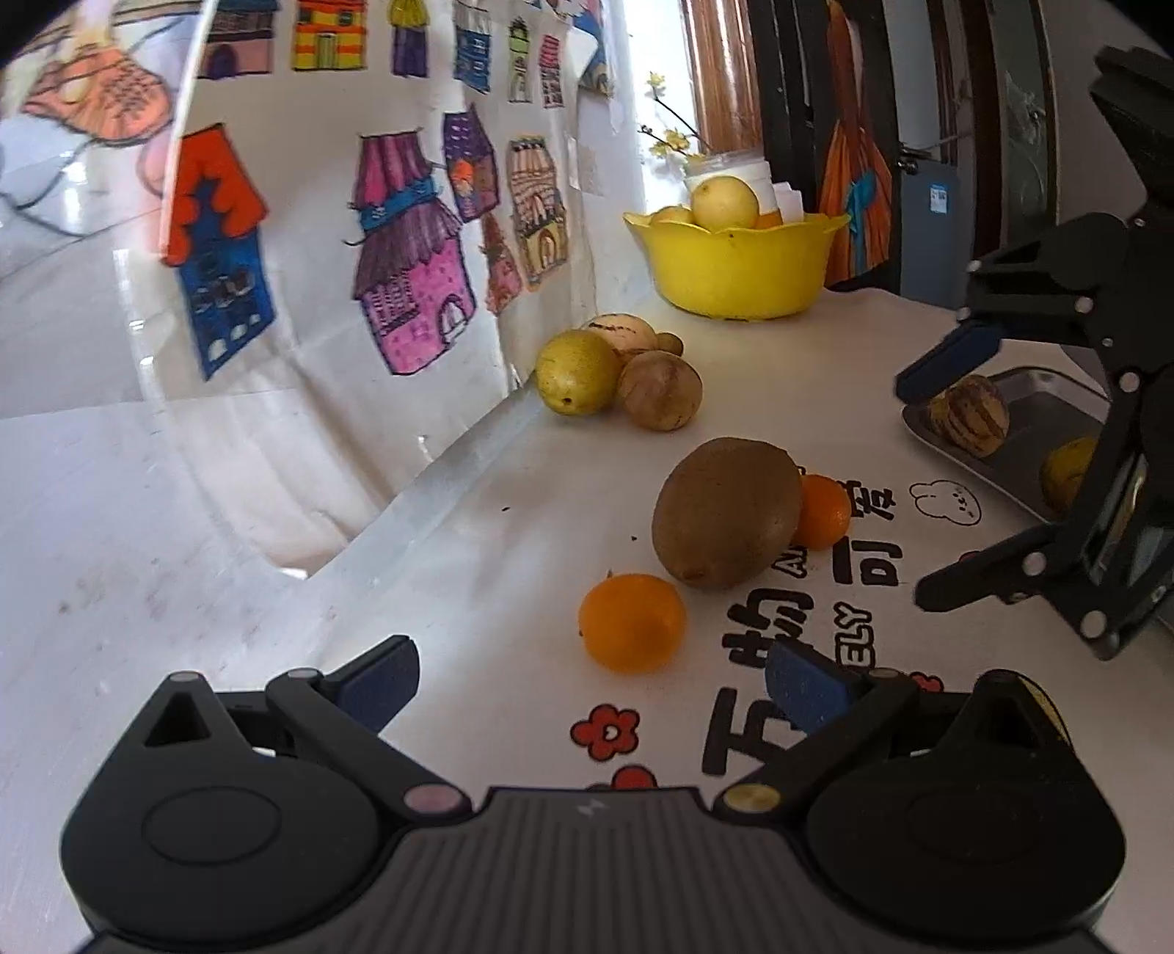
Question: Is the yellow bowl seen at [731, 273] farther from or closer to the camera than the striped fruit seen at [968, 412]? State which.
(A) closer
(B) farther
Answer: B

Question: The yellow fruit seen at [577, 369] is the target. Which way does the metal tray seen at [1054, 409] have to move in the image to reach it, right or left?
(A) left
(B) right
Answer: A

Question: Using the yellow fruit seen at [577, 369] as the anchor, say whether the striped fruit seen at [968, 412] is right or left of it in the image.
(A) right
(B) left
Answer: A

Question: Fingers open to 20 millimeters. Is the yellow fruit seen at [577, 369] too wide for them?
(A) No
(B) Yes
Answer: B

Question: From the camera's view, compared with the striped fruit seen at [968, 412], is the yellow bowl seen at [731, 273] right or left?
(A) right
(B) left
Answer: B

Question: To get the yellow bowl seen at [731, 273] over to the metal tray seen at [1054, 409], would it have to move closer to the camera or farther from the camera?
(A) farther
(B) closer
Answer: B

